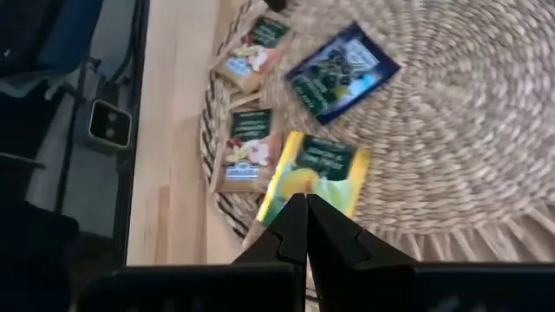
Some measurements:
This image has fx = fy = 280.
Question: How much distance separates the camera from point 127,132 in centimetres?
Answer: Roughly 30.5 cm.

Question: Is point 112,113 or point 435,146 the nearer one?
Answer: Point 435,146.

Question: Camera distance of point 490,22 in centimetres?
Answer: Roughly 20.7 cm.

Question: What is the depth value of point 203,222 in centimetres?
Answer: Roughly 24.9 cm.

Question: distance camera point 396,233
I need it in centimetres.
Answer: Roughly 18.8 cm.

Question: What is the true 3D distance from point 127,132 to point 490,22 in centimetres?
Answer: Roughly 34.5 cm.

